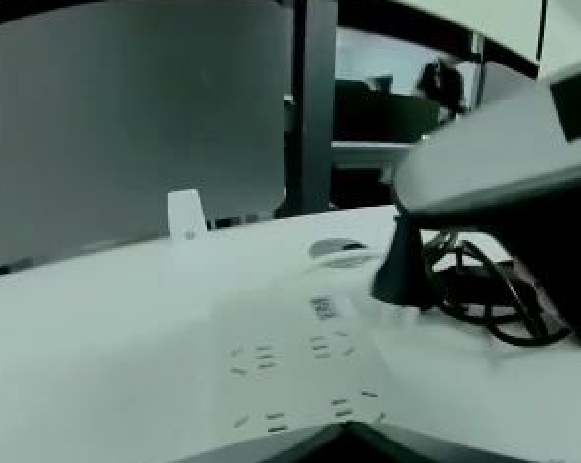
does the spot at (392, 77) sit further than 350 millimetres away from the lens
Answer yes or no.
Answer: Yes.
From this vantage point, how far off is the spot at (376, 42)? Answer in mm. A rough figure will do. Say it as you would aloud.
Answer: Six hundred ninety-two millimetres.
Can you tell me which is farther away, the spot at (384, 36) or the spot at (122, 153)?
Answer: The spot at (384, 36).
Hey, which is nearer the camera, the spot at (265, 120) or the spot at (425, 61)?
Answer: The spot at (265, 120).
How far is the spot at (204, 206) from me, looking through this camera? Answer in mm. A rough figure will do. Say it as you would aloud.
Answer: Three hundred forty-five millimetres.
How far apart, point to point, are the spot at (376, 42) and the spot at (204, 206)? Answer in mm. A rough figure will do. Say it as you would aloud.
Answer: Six hundred fifty-three millimetres.
